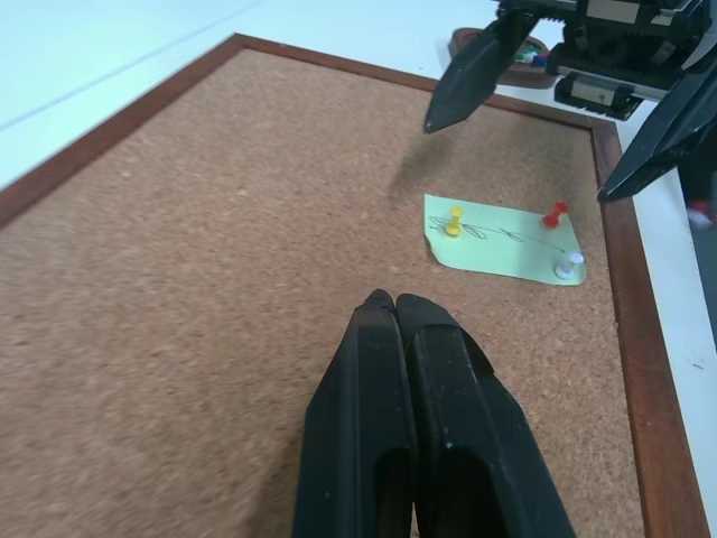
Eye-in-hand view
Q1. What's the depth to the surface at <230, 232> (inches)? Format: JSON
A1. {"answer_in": 7.7}

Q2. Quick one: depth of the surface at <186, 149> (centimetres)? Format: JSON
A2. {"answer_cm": 23.5}

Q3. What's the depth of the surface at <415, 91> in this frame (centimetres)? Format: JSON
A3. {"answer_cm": 31.7}

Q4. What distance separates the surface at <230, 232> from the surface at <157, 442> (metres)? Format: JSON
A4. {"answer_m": 0.094}

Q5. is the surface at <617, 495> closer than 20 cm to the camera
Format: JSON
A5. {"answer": true}

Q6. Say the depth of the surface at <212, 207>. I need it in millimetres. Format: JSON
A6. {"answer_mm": 206}

